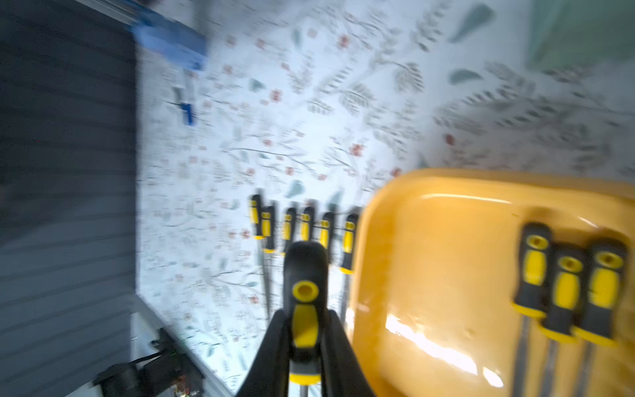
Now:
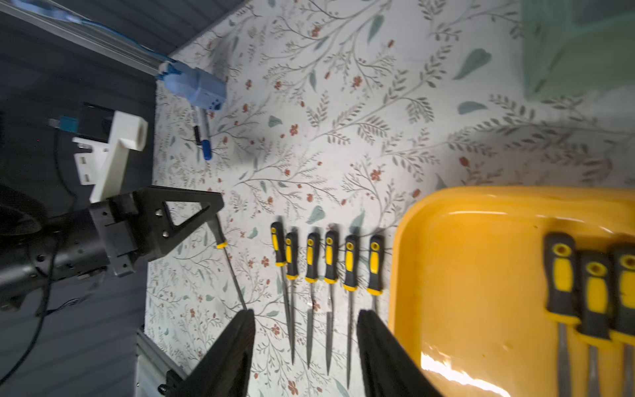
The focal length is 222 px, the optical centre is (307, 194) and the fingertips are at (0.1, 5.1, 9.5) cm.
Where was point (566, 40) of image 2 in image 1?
out of view
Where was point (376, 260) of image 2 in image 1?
[350, 240]
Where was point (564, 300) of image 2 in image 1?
[532, 293]
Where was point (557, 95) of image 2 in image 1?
[561, 65]
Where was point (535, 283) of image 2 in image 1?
[505, 272]
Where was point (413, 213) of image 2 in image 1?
[383, 195]
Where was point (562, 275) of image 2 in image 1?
[534, 268]
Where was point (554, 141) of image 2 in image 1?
[550, 120]
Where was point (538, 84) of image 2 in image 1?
[541, 51]
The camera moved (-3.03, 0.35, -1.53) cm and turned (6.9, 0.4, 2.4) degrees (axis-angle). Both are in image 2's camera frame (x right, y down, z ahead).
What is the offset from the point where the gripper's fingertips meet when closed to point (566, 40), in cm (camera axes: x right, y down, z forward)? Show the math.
Match in image 1: out of view, so can't triangulate
Depth ~ 11.8 cm
Right of the camera ~ 13.8 cm
Down from the camera ~ -7.6 cm
Offset = (right, down, depth) - fingertips = (13.8, -7.6, 11.8) - (0.1, 5.1, 9.5) = (13.7, -12.7, 2.3) cm
Between the fingers? no
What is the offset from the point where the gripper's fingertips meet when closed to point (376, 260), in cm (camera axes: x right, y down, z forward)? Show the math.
Match in image 1: (350, 240)
Lens distortion: small
Without the rotation = (350, 240) rotated by (-6.9, -0.4, -2.4) degrees = (352, 267)
Parallax in x = 352 - 376 = -24 px
Pixels from centre = 352 - 307 = 45 px
Depth = (focal length * move right - pixels from centre * move ahead) / parallax = (222 * (-3.03) - 45 * (-1.53)) / (-24) = (-672.66 - (-68.85)) / (-24) = -603.81 / (-24) = 25.2 cm
Right of the camera ~ 7.8 cm
Down from the camera ~ 7.0 cm
Offset = (right, down, depth) - fingertips = (7.8, 7.0, 25.2) - (0.1, 5.1, 9.5) = (7.7, 1.9, 15.7) cm
Between the fingers? no
